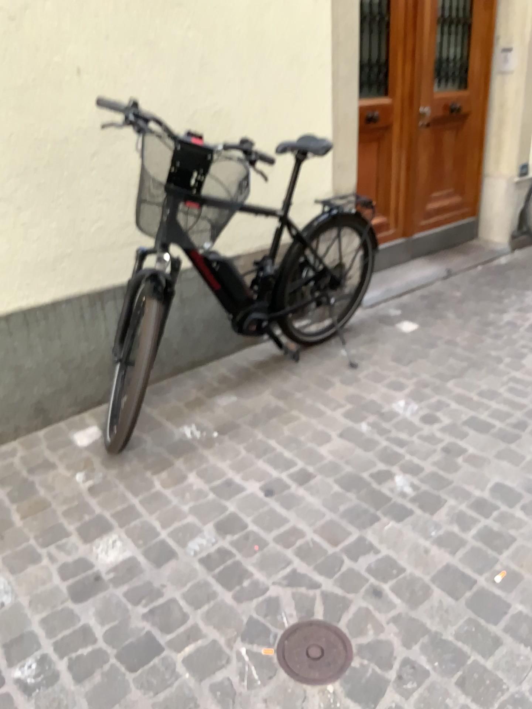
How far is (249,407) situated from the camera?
2.57 metres

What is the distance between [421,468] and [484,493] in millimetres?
231

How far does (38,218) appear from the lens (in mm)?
2252

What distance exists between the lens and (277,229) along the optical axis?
256 centimetres

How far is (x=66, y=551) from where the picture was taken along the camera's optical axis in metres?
1.85

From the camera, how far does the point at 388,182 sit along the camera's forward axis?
154 inches

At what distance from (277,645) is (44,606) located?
66 centimetres

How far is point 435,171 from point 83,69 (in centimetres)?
278

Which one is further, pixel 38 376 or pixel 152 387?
pixel 152 387

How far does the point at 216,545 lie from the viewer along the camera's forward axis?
1.84 m

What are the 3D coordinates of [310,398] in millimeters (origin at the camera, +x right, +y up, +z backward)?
(189, -202, -2613)

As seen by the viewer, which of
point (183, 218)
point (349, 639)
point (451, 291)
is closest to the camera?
point (349, 639)

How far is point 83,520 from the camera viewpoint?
6.48ft

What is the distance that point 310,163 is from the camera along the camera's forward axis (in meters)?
3.02

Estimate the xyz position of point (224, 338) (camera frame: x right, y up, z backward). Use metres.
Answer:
(-0.21, 0.07, -3.00)

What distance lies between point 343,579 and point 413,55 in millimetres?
3193

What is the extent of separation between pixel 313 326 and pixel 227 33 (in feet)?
4.71

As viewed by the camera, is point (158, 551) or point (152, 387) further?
point (152, 387)

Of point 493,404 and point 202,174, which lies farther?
point 493,404

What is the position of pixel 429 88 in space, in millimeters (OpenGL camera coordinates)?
(1053, 1711, -3885)

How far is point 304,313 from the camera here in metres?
3.01

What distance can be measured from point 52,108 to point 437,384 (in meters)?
1.92

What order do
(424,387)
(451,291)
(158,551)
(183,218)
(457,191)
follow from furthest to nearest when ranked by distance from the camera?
(457,191), (451,291), (424,387), (183,218), (158,551)
